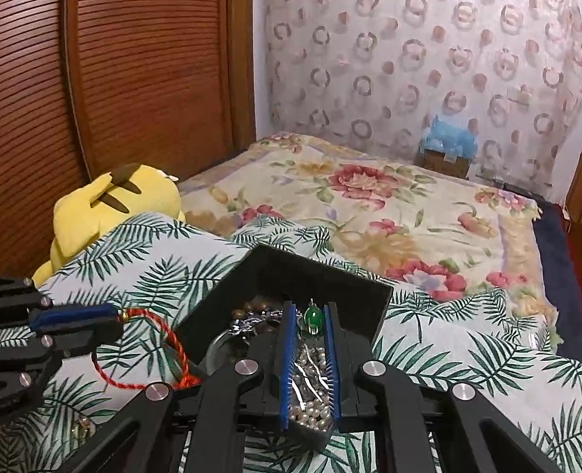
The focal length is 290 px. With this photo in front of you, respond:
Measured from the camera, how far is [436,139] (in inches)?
64.95

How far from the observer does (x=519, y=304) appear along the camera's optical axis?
0.558 metres

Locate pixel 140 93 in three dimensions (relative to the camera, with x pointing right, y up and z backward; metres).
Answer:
(-0.529, 0.493, -0.818)

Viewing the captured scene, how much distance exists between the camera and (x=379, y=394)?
69mm

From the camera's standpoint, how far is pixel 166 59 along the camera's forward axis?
0.848 meters

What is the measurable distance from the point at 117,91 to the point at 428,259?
1.083 metres

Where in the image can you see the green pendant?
(312, 318)

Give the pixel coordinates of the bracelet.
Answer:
(147, 316)

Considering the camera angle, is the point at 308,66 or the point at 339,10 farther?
the point at 308,66

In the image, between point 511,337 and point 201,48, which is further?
point 201,48

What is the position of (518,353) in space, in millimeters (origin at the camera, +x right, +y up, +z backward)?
(214, -112, -194)

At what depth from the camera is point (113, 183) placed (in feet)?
2.048

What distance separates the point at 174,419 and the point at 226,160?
1.269 meters

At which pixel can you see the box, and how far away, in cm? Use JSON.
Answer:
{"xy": [358, 295], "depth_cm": 23.0}

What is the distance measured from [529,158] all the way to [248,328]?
80.28 inches

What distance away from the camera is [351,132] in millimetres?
1993

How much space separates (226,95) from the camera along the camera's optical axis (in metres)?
1.206

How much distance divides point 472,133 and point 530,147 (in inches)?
16.71

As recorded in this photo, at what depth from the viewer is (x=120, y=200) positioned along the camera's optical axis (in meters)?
0.627

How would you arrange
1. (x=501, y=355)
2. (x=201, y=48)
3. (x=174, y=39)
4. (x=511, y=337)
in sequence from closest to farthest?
(x=501, y=355)
(x=511, y=337)
(x=174, y=39)
(x=201, y=48)
